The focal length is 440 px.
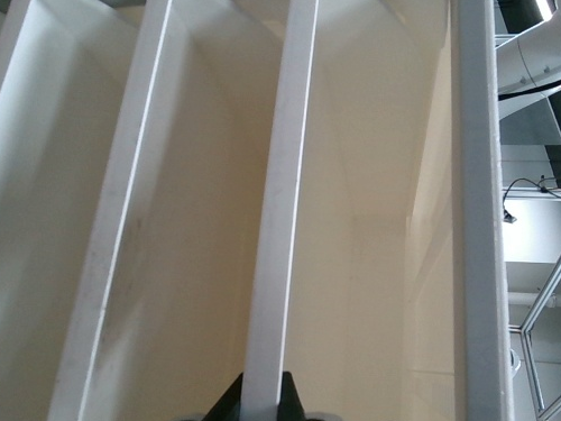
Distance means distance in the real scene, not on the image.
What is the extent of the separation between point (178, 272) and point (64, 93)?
0.348 feet

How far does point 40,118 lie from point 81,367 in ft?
0.40

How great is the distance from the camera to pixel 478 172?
0.14 meters

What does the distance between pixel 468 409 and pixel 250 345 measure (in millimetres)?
67

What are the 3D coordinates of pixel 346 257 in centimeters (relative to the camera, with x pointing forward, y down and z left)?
(42.2, 4.6, -6.4)

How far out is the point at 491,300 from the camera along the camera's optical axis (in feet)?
0.41

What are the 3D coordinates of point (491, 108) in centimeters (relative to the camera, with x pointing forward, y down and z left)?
(14.5, -3.4, -7.1)

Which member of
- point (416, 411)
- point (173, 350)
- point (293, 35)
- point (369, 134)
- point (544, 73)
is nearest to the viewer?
point (293, 35)

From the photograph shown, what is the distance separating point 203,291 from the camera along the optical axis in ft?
0.77

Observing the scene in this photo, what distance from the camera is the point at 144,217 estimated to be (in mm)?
177

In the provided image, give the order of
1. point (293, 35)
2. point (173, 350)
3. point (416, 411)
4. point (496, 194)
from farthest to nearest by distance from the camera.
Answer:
point (416, 411), point (173, 350), point (293, 35), point (496, 194)

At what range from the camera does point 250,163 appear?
29.7 centimetres

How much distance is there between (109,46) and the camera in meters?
0.23

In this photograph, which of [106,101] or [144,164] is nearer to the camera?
[144,164]

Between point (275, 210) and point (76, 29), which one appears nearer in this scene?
point (275, 210)

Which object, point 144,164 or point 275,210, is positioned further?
point 144,164

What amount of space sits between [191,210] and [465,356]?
14.3 cm

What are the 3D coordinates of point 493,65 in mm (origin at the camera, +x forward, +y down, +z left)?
(151, -50, -74)

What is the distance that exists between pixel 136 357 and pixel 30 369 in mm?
62

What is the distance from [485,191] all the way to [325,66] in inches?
4.99

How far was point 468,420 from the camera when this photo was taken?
0.12m

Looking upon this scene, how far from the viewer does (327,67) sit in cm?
23.4

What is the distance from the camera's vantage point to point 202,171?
0.23 m
